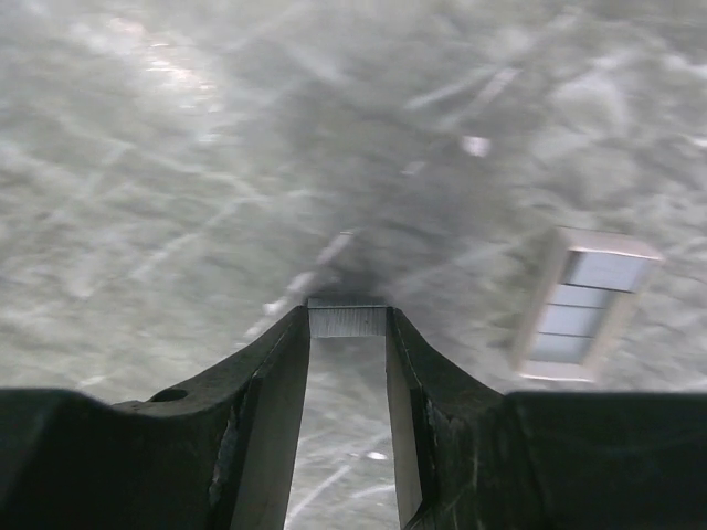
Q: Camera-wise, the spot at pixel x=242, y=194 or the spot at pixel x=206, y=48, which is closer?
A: spot at pixel x=206, y=48
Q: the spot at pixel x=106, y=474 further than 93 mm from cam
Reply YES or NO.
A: NO
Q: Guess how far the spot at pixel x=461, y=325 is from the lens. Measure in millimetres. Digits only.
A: 160
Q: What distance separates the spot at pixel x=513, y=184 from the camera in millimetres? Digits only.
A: 133
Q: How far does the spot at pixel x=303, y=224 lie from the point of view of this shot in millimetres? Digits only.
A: 136
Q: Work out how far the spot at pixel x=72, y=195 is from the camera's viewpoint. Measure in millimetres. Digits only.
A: 128
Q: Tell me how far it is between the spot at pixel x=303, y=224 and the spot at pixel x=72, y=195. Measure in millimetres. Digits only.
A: 69
